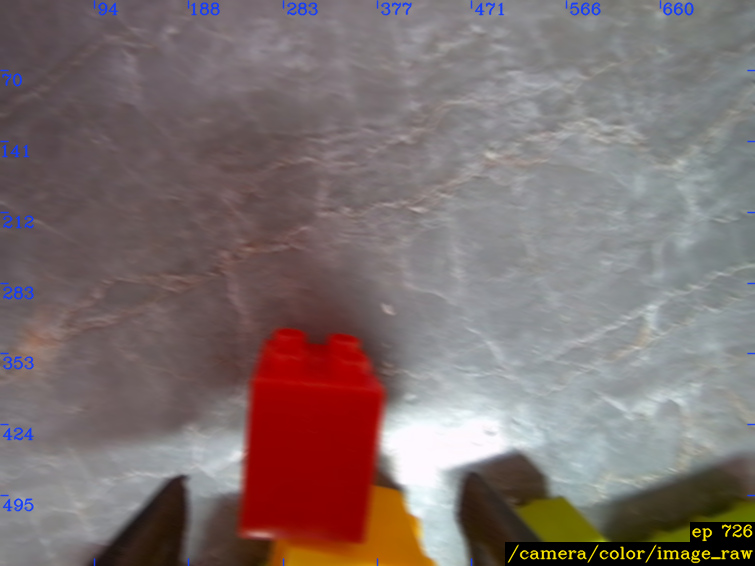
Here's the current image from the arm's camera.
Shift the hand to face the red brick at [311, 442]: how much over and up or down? left: 0.1 in, then up: 0.7 in
